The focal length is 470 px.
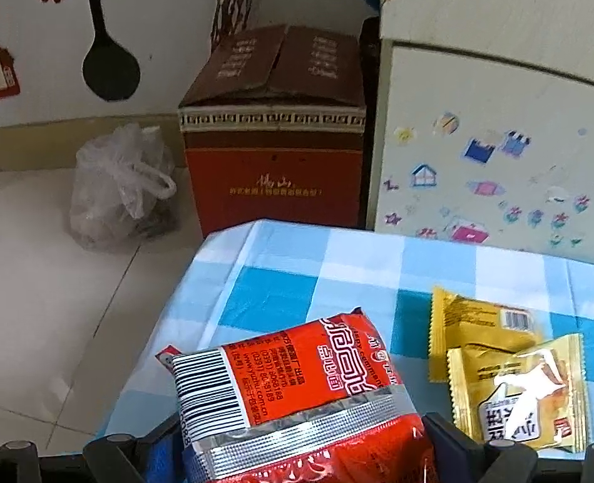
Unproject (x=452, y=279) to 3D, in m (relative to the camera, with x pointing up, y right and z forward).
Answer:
(-0.025, 0.109, 0.314)

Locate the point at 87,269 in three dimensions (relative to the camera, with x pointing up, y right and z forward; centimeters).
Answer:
(-3.9, -35.4, 73.4)

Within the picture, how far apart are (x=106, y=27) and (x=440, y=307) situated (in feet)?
2.616

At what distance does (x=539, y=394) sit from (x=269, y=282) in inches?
7.47

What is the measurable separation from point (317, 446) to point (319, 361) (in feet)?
0.084

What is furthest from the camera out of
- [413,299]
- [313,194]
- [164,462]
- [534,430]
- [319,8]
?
[319,8]

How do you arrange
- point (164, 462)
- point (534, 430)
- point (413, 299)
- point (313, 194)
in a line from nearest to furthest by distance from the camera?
1. point (164, 462)
2. point (534, 430)
3. point (413, 299)
4. point (313, 194)

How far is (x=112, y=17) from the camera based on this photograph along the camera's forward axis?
74.5 centimetres

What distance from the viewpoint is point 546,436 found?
20.5 centimetres

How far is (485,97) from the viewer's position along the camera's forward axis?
0.263 meters

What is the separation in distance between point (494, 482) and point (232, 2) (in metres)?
0.748

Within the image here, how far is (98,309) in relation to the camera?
66.9cm

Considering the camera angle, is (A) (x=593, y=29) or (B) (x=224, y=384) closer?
(B) (x=224, y=384)

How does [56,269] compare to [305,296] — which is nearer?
[305,296]

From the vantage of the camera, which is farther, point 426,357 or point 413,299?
point 413,299

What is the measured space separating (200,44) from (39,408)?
639 mm

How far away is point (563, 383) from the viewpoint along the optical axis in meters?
0.219

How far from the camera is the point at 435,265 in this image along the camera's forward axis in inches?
12.75

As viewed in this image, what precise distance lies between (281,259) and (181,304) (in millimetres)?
78

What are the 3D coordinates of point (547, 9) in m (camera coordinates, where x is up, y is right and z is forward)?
(0.139, 0.139, 0.215)

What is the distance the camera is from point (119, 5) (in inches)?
28.63

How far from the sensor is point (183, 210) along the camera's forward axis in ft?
2.703

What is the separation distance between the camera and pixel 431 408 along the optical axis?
0.242 m
